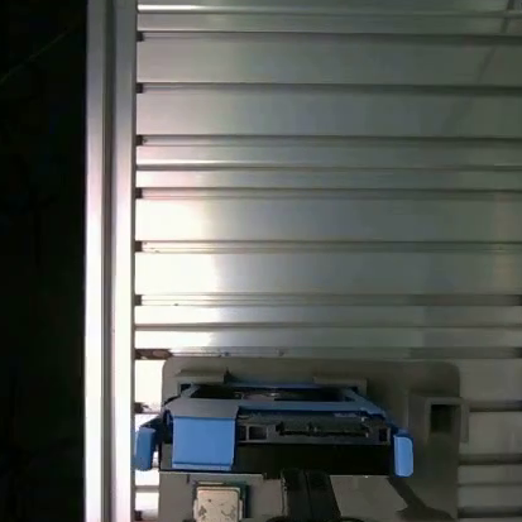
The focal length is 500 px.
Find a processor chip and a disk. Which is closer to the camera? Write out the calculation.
Processor chip: pixel (219, 506), depth ~ 34.4 cm
Disk: pixel (273, 427), depth ~ 21.4 cm
Compare the depths: 21.4 < 34.4
Closer: disk
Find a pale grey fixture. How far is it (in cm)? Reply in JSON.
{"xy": [437, 379], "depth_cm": 36.6}
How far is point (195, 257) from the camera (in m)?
0.369
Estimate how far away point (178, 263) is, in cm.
36.9
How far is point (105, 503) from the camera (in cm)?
36.3
